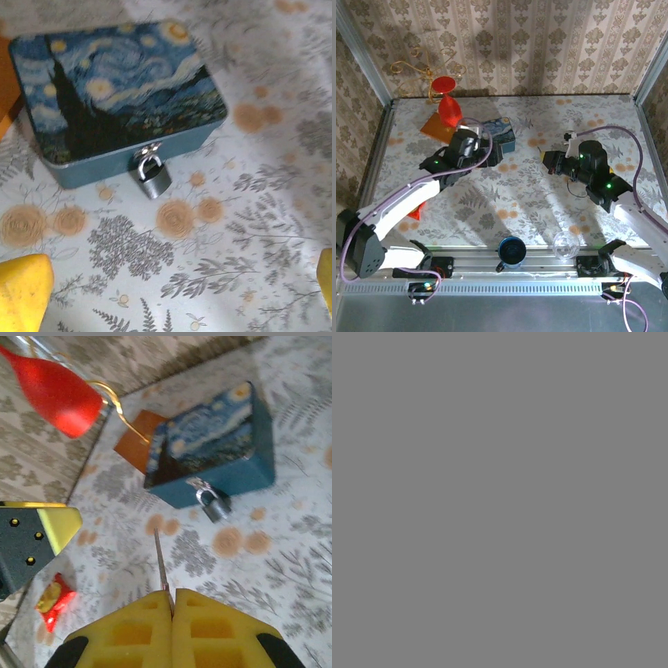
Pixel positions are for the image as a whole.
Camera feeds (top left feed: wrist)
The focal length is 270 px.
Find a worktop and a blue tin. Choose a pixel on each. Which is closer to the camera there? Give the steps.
Worktop: at (288, 207), depth ≈ 33.4 cm
Blue tin: at (115, 90), depth ≈ 24.0 cm
Depths: 24.0 < 33.4
Closer: blue tin
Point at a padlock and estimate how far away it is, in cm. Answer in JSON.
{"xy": [151, 176], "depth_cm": 27.1}
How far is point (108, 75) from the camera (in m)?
0.243
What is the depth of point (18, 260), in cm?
8.5
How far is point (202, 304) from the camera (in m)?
0.267
